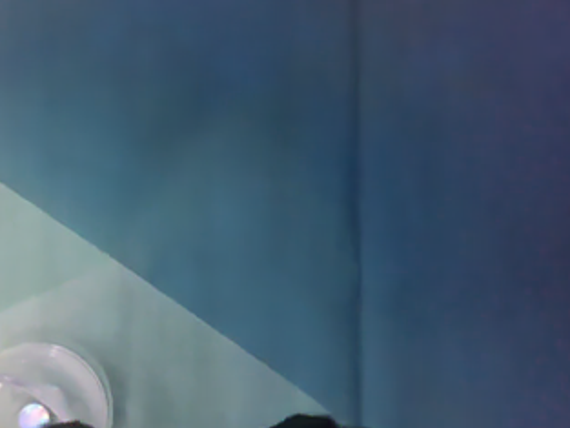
the point at [0, 372] distance from lens - 405 mm
camera range to the point at [481, 91] - 431 mm
estimated 3D distance, the point at [470, 317] to the point at [377, 341] - 48 mm
the point at [481, 91] → the point at [275, 368] length - 175 mm
the point at [377, 341] depth estimate - 425 mm
the point at [498, 148] distance from the point at [295, 319] - 135 mm
